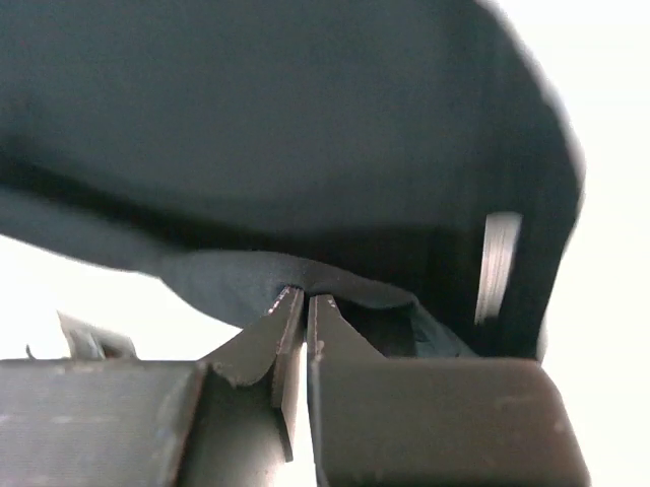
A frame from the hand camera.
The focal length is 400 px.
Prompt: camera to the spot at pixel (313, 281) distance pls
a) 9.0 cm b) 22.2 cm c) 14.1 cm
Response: c

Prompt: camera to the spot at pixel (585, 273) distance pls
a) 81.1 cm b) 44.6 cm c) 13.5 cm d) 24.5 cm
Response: d

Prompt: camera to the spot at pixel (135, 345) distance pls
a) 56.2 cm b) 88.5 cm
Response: a

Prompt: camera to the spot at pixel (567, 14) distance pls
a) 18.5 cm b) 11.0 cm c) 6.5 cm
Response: a

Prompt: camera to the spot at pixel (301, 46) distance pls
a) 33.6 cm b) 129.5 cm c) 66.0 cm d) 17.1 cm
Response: d

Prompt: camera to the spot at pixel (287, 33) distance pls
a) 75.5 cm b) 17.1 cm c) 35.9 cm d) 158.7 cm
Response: b

